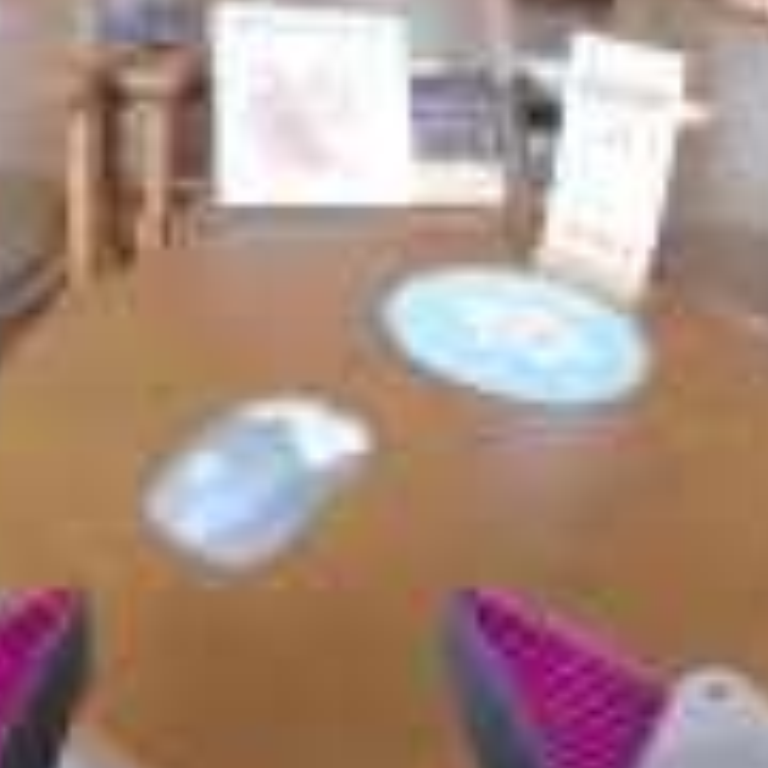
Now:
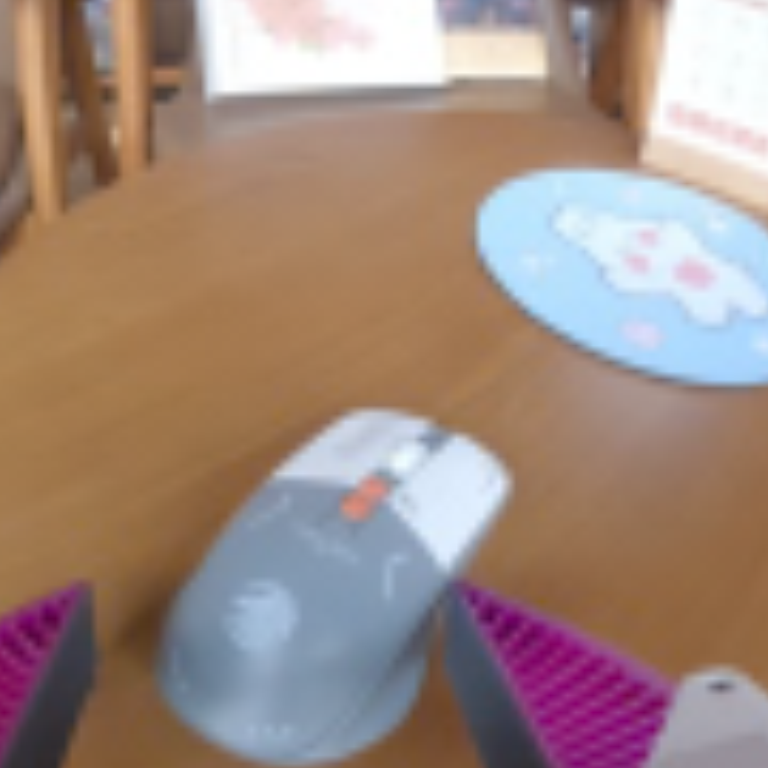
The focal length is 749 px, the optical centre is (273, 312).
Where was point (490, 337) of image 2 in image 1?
[379, 367]
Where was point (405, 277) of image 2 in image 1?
[331, 330]
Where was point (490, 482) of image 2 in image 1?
[348, 427]
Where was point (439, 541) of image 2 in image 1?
[308, 445]
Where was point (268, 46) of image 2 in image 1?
[270, 168]
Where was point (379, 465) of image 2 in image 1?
[282, 409]
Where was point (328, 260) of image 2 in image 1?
[281, 317]
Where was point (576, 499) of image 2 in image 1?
[411, 453]
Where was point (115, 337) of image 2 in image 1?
[137, 350]
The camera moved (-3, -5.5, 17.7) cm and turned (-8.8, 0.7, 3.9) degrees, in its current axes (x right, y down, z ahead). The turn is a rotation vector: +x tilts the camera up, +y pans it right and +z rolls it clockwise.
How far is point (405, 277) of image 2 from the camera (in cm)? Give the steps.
Match in image 1: (331, 330)
Lens distortion: small
Without the rotation = (331, 330) rotated by (8.8, -0.7, -3.9) degrees = (319, 211)
Parallax in x = 319 - 405 = -86 px
Pixels from centre = 319 - 273 = 46 px
Depth = (focal length × move right - pixels from centre × move ahead) / parallax = (749 × (-3) - 46 × 17.7) / (-86) = (-2247 - 814.2) / (-86) = -3061.2 / (-86) = 35.6 cm
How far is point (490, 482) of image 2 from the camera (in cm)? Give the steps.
Match in image 1: (348, 427)
Lens distortion: too large to triangulate
Depth by eye ≈ 21.8 cm
